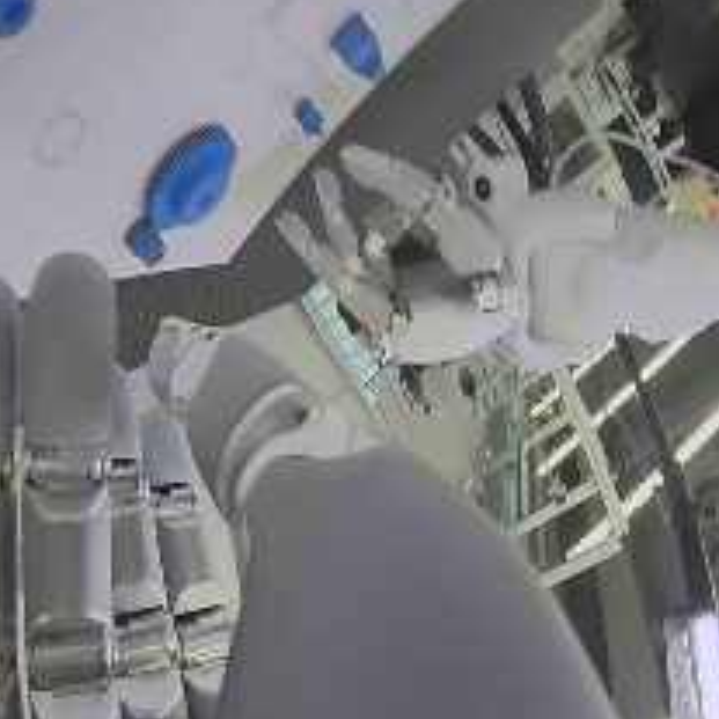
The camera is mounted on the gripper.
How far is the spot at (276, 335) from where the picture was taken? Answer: ~132.4 cm
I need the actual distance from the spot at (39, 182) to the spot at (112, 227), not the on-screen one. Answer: ~7.1 cm
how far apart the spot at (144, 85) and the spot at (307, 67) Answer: ~11.3 cm
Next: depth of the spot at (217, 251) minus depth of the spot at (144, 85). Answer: ~20.1 cm
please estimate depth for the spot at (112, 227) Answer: ~24.5 cm
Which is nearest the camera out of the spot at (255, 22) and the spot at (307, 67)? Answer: the spot at (255, 22)
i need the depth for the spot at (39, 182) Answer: ~17.4 cm
